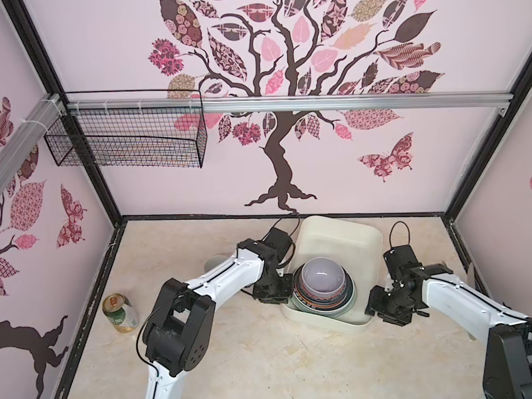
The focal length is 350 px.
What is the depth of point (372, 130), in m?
1.042
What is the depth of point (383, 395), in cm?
85.8
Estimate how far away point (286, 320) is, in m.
0.979
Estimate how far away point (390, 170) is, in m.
1.159
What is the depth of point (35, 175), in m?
0.841
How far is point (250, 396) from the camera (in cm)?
86.3
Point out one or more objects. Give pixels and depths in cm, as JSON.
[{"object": "black wire basket", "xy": [101, 128], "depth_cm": 95.3}]
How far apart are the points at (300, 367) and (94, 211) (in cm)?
80.4
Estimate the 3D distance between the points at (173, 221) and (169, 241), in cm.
9.8
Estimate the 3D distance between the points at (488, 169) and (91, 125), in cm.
116.3
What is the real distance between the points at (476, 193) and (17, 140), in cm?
128.2
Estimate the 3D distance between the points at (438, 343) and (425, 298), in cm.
36.6
